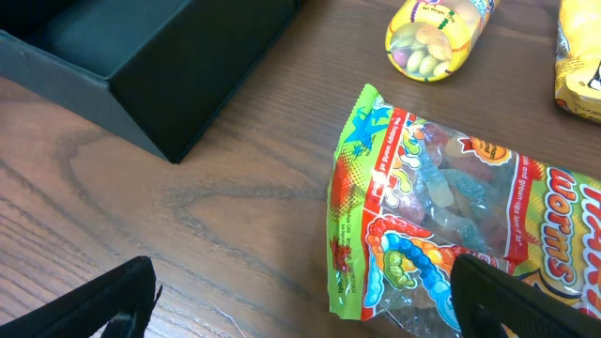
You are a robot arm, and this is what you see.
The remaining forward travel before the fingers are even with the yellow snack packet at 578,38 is 15.7 centimeters.
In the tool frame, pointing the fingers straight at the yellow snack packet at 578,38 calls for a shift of 19.3 centimeters right and 6.6 centimeters up.
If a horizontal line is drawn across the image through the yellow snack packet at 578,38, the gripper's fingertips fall below it.
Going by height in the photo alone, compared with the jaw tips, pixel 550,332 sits lower.
